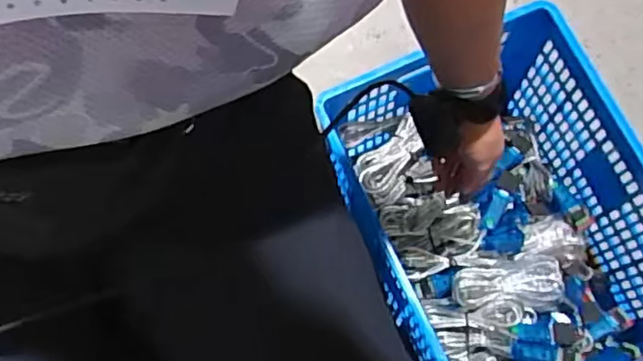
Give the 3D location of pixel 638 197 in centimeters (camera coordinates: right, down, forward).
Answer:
(42.2, 2.3, 84.0)

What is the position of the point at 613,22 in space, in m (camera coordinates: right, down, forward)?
(0.566, -0.303, 1.250)

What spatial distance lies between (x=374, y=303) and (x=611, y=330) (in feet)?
1.874

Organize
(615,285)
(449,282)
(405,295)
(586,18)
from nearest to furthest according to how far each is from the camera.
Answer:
(405,295)
(449,282)
(615,285)
(586,18)

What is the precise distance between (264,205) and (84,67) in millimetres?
280

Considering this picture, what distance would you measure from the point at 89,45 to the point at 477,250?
751mm

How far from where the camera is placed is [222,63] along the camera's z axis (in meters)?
0.291

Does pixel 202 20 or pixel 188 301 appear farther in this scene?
pixel 188 301

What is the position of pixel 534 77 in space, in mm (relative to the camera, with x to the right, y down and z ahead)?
(332, -158, 997)

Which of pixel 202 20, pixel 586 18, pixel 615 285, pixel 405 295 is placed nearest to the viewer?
pixel 202 20

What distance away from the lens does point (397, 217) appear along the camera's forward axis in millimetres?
909

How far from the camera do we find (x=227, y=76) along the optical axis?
0.984ft

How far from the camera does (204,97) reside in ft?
1.015

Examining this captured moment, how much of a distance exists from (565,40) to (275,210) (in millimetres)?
559

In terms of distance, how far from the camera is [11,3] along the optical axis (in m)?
0.227

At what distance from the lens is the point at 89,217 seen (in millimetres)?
403

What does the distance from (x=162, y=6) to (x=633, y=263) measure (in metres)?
0.857

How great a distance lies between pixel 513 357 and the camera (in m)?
0.827

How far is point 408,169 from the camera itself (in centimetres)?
93.8

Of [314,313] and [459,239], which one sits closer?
[314,313]

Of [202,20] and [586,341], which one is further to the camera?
[586,341]

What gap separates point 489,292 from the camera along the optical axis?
0.857 meters

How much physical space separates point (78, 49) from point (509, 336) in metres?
0.708
